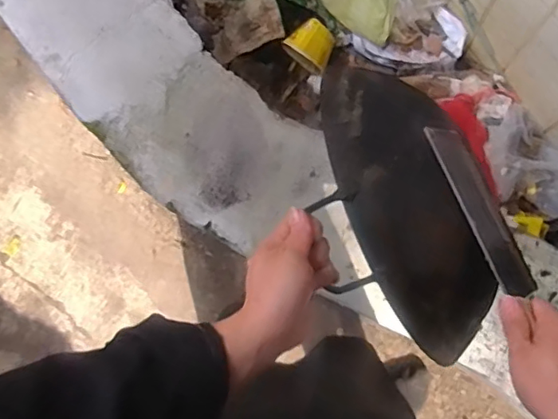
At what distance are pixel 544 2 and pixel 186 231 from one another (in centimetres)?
107.4

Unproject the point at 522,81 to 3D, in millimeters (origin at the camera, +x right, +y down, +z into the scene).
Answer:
(675, -353, 1466)

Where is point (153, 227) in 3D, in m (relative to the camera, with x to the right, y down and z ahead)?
(-0.332, 0.046, 1.633)

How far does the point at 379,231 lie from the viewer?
1.781 feet

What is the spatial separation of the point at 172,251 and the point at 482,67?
1021mm

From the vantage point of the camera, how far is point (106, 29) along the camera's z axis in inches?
41.77

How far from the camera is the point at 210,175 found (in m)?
1.00

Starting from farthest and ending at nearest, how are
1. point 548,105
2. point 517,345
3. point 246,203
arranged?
point 548,105 → point 246,203 → point 517,345

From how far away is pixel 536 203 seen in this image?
59.93 inches

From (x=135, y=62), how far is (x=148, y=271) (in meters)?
0.72

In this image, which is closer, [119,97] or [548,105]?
[119,97]

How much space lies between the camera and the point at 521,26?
131.2 cm

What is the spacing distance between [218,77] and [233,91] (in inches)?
1.50

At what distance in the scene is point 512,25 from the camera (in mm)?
1344

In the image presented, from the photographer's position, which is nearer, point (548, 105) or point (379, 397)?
point (379, 397)

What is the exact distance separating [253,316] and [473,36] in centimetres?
133.2

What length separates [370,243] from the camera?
0.54m

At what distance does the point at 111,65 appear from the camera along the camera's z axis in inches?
41.23

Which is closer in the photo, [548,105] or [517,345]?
[517,345]

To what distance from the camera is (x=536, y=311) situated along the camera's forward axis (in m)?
0.50

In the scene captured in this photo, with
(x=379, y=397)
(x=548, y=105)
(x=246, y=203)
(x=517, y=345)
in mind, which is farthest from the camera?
(x=548, y=105)

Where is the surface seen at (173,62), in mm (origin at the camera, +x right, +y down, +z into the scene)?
(-178, -261, 1033)

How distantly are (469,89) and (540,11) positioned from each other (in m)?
0.38
